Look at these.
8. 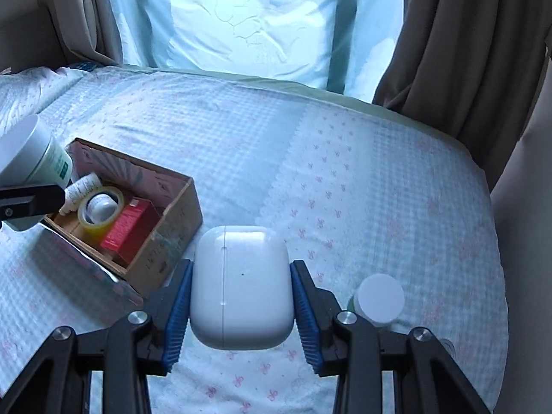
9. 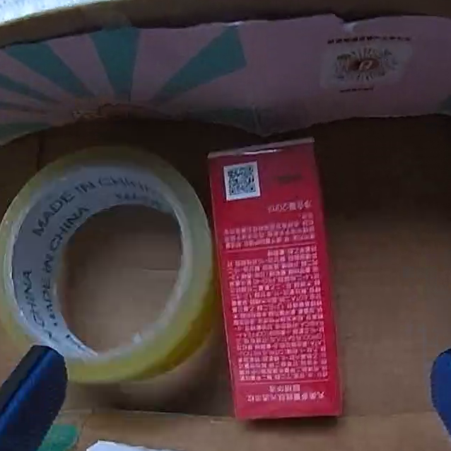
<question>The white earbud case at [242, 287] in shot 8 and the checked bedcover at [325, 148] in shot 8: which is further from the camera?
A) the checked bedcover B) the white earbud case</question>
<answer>A) the checked bedcover</answer>
